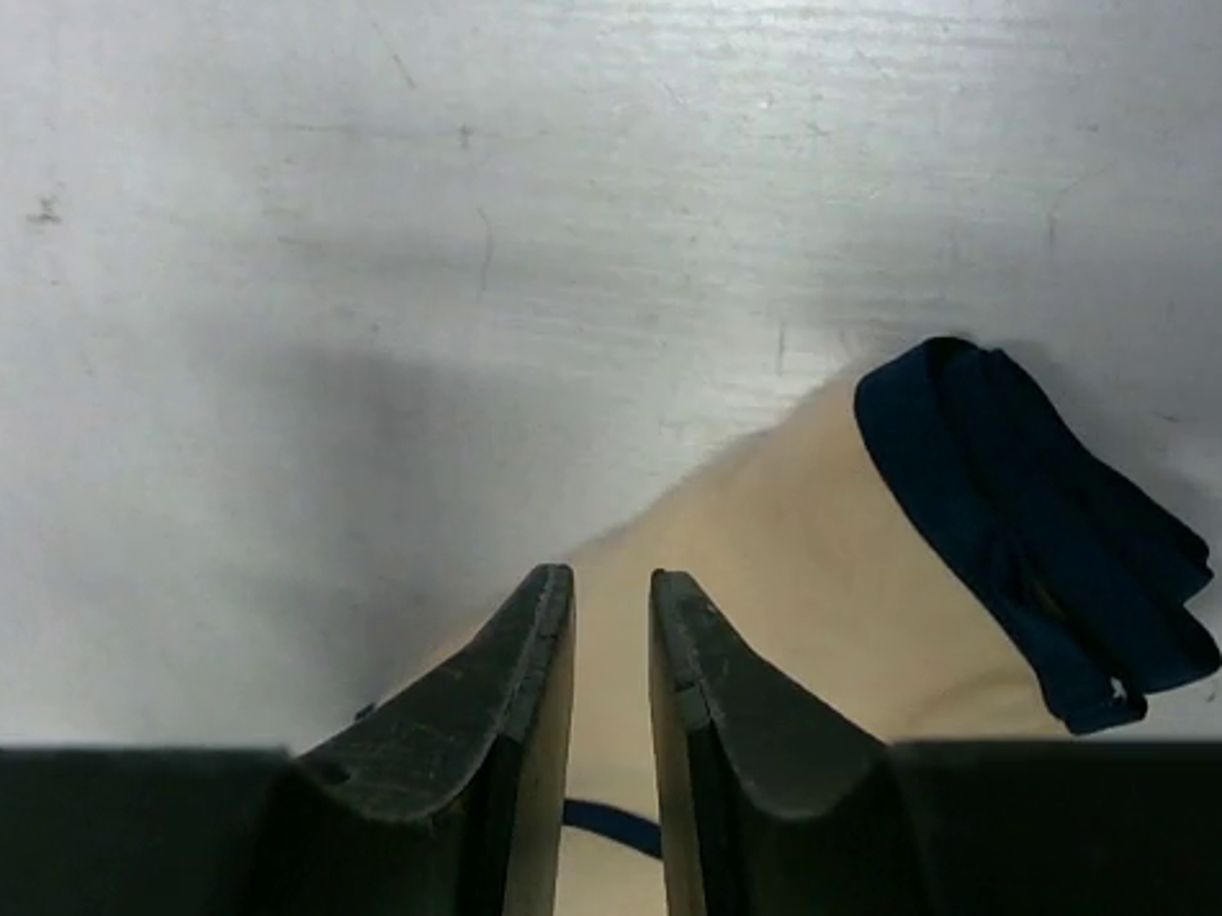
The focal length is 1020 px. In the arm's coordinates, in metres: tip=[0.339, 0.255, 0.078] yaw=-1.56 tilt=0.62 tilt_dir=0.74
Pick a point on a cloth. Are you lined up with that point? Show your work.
Cloth: at (824, 575)
Where the gripper would land if it went straight down: (747, 404)
Offset right in the picture: about 0.020 m
Offset up in the picture: about -0.035 m
Picture right, in the arm's axes = (cos(yaw), sin(yaw)) = (cos(-1.56), sin(-1.56)) = (0.011, -1.000)
Picture up, in the arm's axes = (-sin(yaw), cos(yaw)) = (1.000, 0.011)
Move = offset right * picture right + offset up * picture up = 0.020 * (0.011, -1.000) + (-0.035) * (1.000, 0.011) = (-0.035, -0.020) m
New position = tip + move = (0.339, 0.255) + (-0.035, -0.020) = (0.304, 0.235) m
Distance to move = sqrt((-0.035)^2 + (-0.020)^2) = 0.040 m
Lined up (within 0.02 m)? 0.040 >= 0.02, so no
